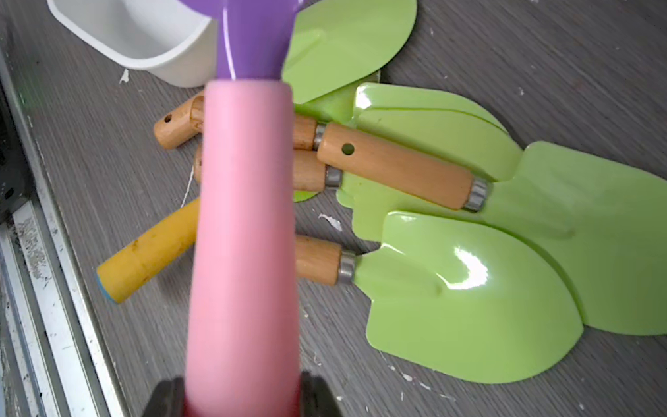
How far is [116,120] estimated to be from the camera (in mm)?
325

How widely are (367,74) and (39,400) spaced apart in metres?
0.31

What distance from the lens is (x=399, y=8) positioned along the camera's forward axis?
27.9 cm

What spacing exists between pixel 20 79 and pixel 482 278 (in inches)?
15.91

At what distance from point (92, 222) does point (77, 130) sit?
0.08m

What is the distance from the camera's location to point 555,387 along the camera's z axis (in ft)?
0.80

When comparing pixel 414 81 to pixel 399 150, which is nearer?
pixel 399 150

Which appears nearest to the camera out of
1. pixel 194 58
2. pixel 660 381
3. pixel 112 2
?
pixel 660 381

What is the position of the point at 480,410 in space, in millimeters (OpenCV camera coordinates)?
(68, 90, 249)

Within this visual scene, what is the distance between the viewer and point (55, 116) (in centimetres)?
34.0

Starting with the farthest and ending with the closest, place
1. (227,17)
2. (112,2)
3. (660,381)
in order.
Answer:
(112,2), (660,381), (227,17)

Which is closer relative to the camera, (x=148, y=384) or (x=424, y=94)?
(x=424, y=94)

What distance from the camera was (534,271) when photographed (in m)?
0.24

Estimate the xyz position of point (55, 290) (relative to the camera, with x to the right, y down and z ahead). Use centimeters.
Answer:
(-21.3, 5.9, 31.5)

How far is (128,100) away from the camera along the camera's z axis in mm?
325

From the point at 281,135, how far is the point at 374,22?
22.4cm

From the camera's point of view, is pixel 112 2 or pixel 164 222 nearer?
pixel 164 222

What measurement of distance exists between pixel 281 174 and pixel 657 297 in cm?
22.4

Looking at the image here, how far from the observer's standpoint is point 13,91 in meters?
0.35

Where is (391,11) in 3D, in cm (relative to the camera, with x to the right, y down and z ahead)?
(3.5, -11.7, 27.9)

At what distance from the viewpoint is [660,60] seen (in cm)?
25.4

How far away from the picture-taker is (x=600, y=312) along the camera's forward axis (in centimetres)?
24.3

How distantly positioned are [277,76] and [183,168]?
24.5 cm
